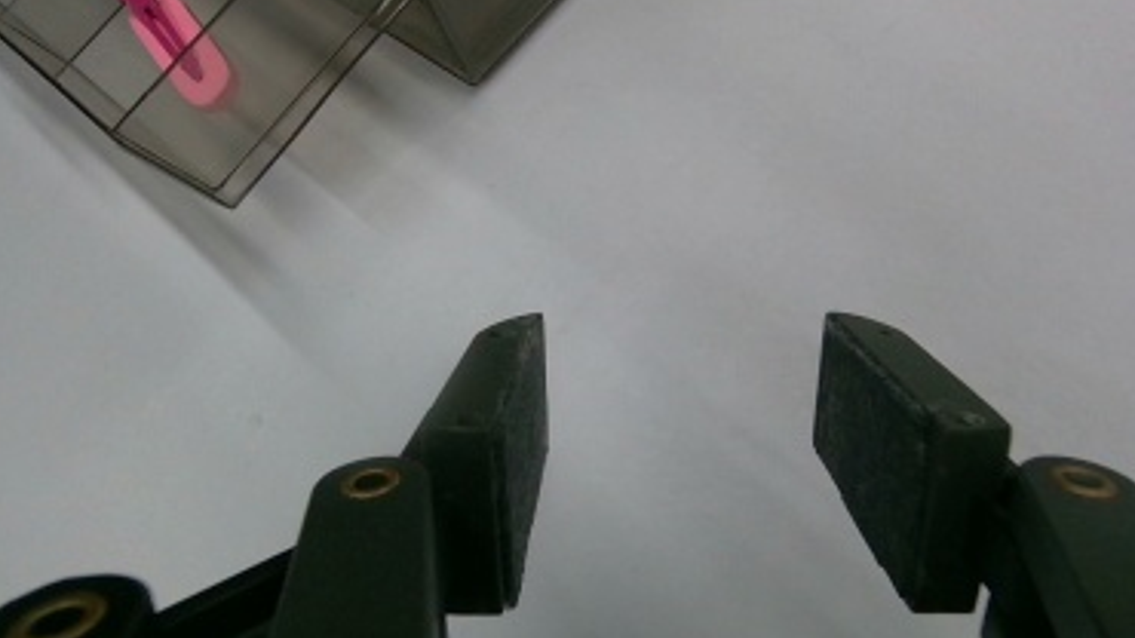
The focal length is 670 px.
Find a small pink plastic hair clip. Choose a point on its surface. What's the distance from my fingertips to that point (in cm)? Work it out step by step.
Where the fingertips would meet: at (683, 369), depth: about 11.2 cm
Small pink plastic hair clip: at (170, 32), depth: about 17.0 cm
Forward = object depth - fingertip depth = 17.0 - 11.2 = 5.8 cm
Right of the fingertips: about -12.7 cm
Down from the fingertips: about -8.3 cm
Total distance = sqrt(forward^2 + right^2 + down^2) = sqrt(5.8^2 + (-12.7)^2 + (-8.3)^2) = 16.2 cm
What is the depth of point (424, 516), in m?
0.063
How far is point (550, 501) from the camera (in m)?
0.155
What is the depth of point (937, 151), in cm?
17.0
